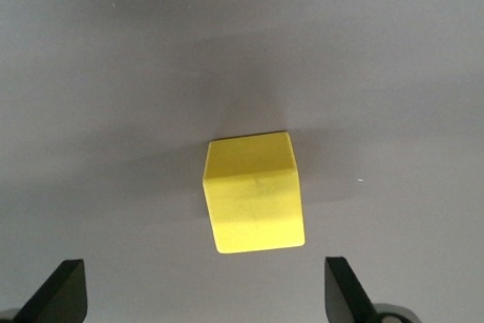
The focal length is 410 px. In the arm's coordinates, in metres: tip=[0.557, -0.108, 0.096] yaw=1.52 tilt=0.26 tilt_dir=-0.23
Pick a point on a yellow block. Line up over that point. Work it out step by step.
Yellow block: at (254, 193)
Spot straight below the gripper: (214, 201)
Error right in the image ≈ 0.020 m
Error up in the image ≈ 0.005 m
Image right, in the arm's axes = (cos(yaw), sin(yaw)) = (cos(1.52), sin(1.52)) = (0.051, 0.999)
Image up, in the arm's axes = (-sin(yaw), cos(yaw)) = (-0.999, 0.051)
Move = error right · image right + error up · image up = 0.020 · (0.051, 0.999) + 0.005 · (-0.999, 0.051) = (-0.004, 0.020) m
Target = tip + move = (0.557, -0.108) + (-0.004, 0.020) = (0.553, -0.088) m
Distance to move = √((-0.004)² + 0.020²) = 0.02040 m
Lined up before the move (within 0.02 m)? 0.02040 ≥ 0.02, so no
